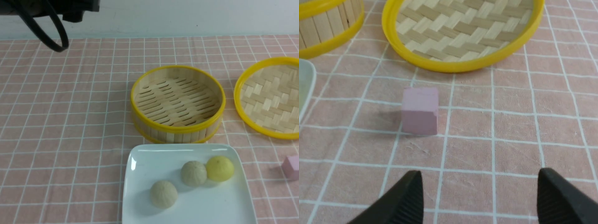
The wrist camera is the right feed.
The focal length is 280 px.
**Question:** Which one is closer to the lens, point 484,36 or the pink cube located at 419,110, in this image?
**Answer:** The pink cube located at 419,110 is in front.

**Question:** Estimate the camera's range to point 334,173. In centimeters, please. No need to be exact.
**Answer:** Point 334,173 sits about 26 cm away.

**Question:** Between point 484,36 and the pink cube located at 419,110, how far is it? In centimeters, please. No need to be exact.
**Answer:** Just about 17 cm.

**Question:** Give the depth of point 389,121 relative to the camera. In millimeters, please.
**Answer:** Roughly 299 mm from the viewpoint.

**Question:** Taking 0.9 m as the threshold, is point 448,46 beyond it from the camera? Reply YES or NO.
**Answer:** NO

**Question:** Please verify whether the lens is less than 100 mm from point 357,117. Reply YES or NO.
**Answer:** NO

